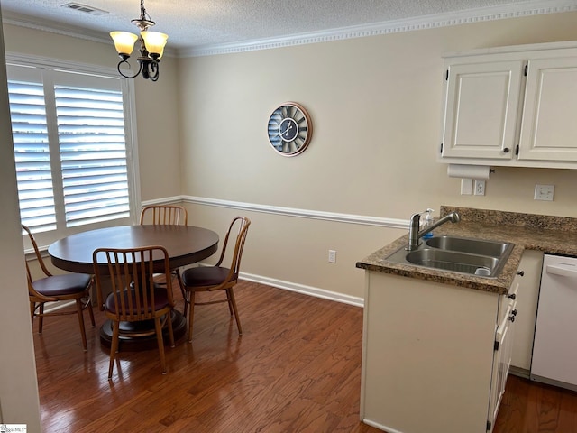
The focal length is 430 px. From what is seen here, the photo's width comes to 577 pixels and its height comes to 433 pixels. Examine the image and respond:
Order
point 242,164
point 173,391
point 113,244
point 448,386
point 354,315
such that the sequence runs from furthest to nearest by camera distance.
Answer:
point 242,164, point 354,315, point 113,244, point 173,391, point 448,386

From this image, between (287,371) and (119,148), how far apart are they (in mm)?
2738

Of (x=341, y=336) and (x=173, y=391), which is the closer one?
(x=173, y=391)

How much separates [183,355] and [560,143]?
285 cm

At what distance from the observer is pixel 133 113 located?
14.1ft

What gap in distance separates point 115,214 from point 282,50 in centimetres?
228

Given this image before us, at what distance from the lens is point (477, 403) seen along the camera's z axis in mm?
1994

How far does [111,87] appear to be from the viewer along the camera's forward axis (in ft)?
13.3

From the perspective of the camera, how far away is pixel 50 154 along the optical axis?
3607 mm

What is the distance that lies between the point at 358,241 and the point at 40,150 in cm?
282

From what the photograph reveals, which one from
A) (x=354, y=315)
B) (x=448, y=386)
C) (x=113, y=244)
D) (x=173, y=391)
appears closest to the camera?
(x=448, y=386)

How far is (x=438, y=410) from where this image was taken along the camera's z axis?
6.88ft

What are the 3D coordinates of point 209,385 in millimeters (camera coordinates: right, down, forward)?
(-493, 1057, 2666)

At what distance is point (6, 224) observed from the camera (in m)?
0.97

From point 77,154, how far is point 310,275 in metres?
2.43

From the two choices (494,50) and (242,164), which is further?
(242,164)

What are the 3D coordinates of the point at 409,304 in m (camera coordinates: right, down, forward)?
(0.60, 0.43, 2.10)

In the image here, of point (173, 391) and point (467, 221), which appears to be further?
point (467, 221)

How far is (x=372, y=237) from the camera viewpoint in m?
3.78

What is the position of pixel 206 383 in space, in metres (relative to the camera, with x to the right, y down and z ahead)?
(-0.52, 1.05, 2.68)

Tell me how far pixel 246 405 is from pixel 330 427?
0.50m

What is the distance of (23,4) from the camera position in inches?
120

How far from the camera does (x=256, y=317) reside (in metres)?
3.70
